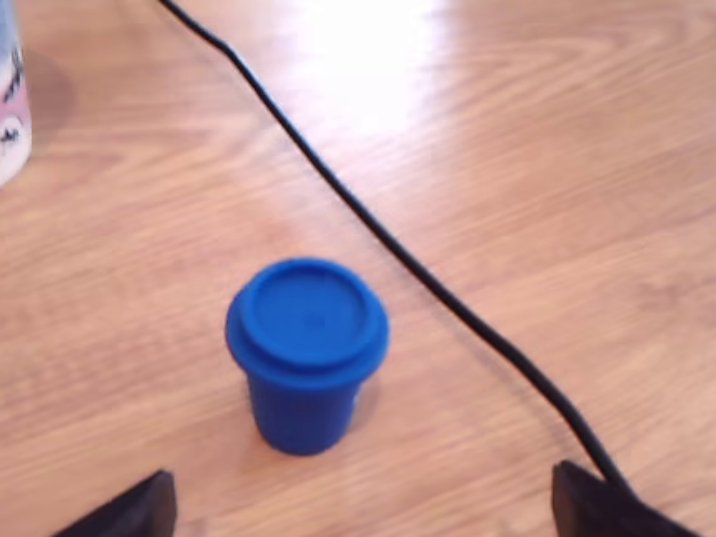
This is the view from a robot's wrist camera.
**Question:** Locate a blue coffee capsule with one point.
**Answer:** (307,348)

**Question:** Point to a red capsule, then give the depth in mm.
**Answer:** not in frame

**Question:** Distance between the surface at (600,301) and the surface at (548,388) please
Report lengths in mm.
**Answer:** 49

